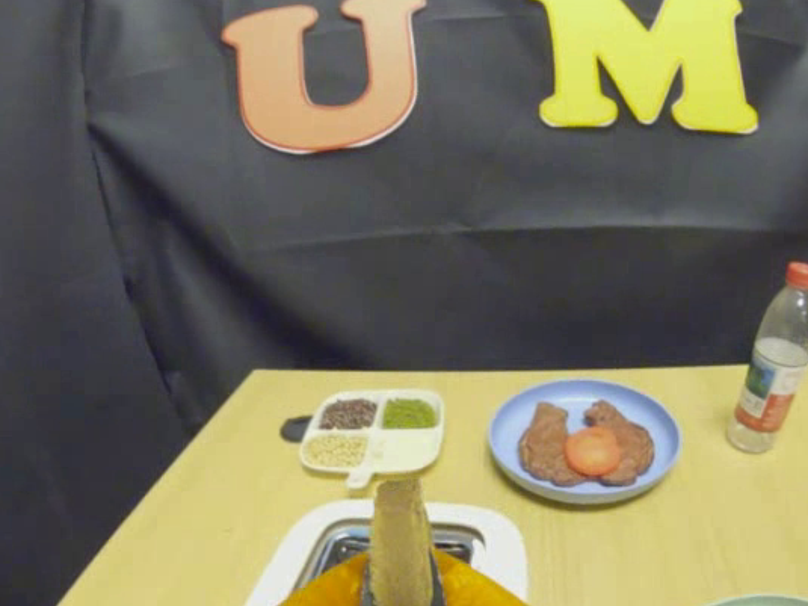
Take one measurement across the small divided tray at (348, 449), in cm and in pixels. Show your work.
Physical size ≈ 16.6 cm
Edges: (302, 439), (441, 439)
Size in pixels = 441 - 302 = 139 px
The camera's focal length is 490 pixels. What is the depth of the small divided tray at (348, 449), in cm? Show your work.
Distance = focal length * physical size / size in pixels = 490 * 16.6 / 139 = 58.5 cm
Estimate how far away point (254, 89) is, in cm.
64.7
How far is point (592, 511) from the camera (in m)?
0.416
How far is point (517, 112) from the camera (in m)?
0.634
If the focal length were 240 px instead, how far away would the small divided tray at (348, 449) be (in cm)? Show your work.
Distance = focal length * physical size / size in pixels = 240 * 16.6 / 139 = 28.7 cm
